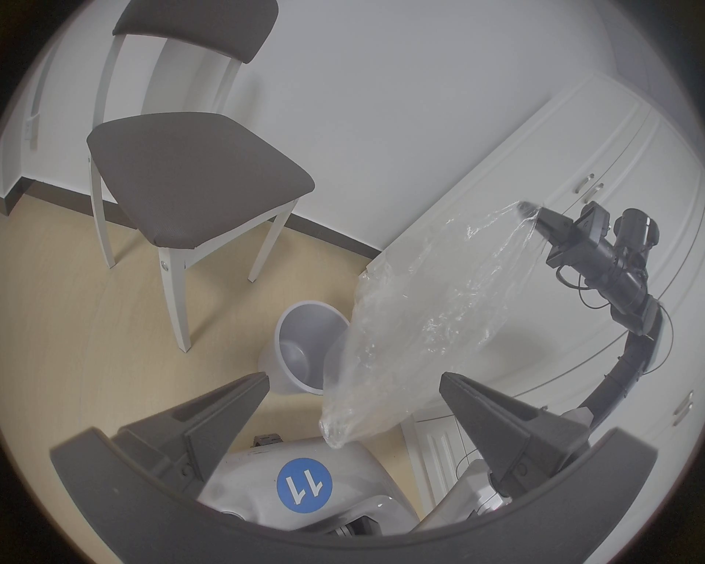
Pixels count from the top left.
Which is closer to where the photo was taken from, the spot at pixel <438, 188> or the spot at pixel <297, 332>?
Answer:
spot at pixel <297, 332>
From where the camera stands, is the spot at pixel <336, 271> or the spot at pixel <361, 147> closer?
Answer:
spot at pixel <361, 147>
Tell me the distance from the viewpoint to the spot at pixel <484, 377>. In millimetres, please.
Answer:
500
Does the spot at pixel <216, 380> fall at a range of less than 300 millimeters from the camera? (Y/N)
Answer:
N
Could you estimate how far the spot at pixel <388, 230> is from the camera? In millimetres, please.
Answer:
1159
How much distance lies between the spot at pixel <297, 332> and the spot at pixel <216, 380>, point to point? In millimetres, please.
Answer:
275
